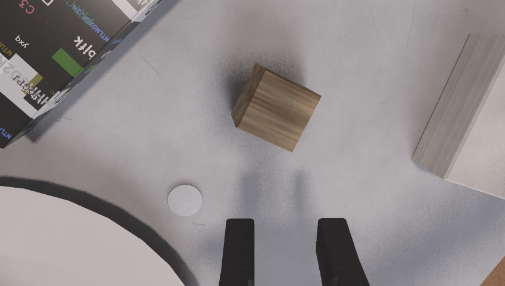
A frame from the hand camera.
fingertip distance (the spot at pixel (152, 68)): 13 cm
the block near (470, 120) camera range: 22 cm
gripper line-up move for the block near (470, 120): 11 cm right, then 1 cm up
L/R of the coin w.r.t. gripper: left
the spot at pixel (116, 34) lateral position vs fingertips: 7 cm left
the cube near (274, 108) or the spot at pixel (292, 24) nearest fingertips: the cube near (274, 108)
